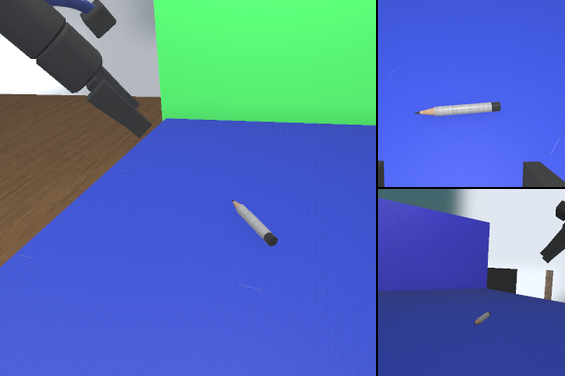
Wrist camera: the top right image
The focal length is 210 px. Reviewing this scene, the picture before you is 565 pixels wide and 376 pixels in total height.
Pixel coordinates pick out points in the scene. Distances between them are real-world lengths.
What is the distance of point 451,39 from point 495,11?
0.479ft

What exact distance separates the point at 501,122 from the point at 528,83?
0.10 m

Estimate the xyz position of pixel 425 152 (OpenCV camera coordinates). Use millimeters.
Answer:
(-71, 91, 319)

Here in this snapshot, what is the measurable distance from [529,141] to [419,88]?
214 mm

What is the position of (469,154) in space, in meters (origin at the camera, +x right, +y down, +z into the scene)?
(-0.003, 0.093, 0.316)

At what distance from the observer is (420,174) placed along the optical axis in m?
0.30

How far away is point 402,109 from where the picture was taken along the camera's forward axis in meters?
0.37

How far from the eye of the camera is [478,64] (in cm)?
43.0

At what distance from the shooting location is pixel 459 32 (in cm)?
49.4

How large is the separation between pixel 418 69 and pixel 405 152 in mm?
179

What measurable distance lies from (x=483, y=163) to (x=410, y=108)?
0.16m

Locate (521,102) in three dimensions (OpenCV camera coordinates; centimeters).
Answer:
(8.6, 1.6, 37.3)

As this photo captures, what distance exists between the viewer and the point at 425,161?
0.31m

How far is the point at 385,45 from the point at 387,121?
0.21 m

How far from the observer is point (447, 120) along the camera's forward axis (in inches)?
13.86

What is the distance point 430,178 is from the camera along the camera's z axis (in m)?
0.29

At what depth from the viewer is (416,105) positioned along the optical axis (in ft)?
1.22

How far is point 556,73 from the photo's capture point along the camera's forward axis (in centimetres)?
41.2
